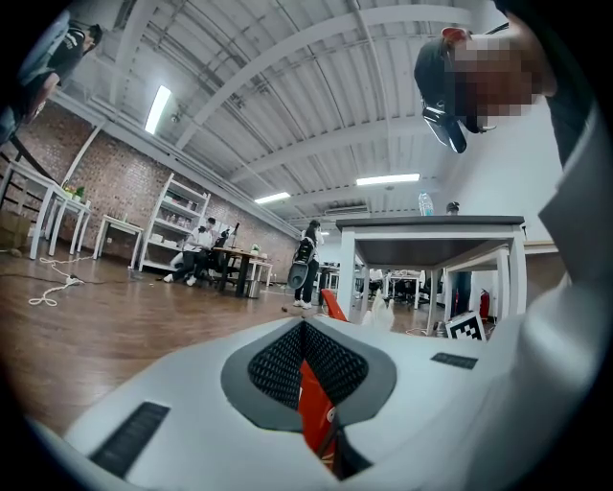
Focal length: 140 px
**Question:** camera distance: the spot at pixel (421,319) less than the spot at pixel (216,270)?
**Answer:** yes

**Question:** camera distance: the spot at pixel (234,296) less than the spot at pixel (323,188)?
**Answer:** yes

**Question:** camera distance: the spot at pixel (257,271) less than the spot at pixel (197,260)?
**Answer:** no

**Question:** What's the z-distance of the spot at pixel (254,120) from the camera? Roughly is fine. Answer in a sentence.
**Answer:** The depth is 1.9 m.

